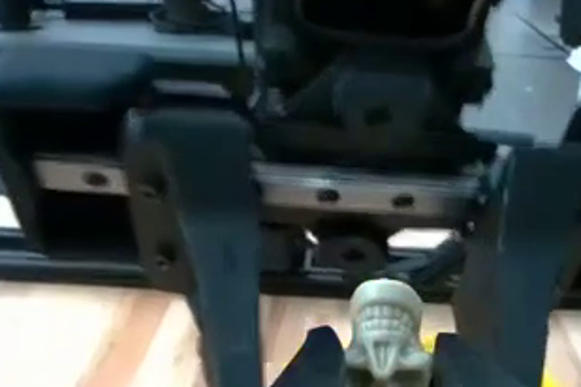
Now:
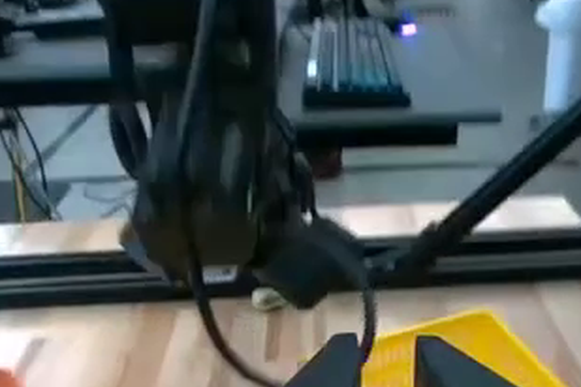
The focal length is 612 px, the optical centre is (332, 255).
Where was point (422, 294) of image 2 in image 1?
[432, 309]
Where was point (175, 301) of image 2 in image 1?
[170, 292]
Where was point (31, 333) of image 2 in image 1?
[11, 306]
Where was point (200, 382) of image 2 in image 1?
[185, 378]
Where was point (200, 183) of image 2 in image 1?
moved
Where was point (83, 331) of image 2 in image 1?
[67, 310]
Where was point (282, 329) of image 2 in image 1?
[279, 332]
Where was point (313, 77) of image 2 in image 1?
hidden
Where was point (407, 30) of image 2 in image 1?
hidden
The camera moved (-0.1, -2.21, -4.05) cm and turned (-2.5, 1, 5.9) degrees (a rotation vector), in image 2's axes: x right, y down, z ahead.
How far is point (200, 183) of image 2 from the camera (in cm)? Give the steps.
Match in image 1: it moved, so can't triangulate
Estimated depth ~ 28.4 cm
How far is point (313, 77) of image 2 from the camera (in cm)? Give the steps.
Match in image 1: hidden, so can't triangulate
Estimated depth ~ 90.1 cm
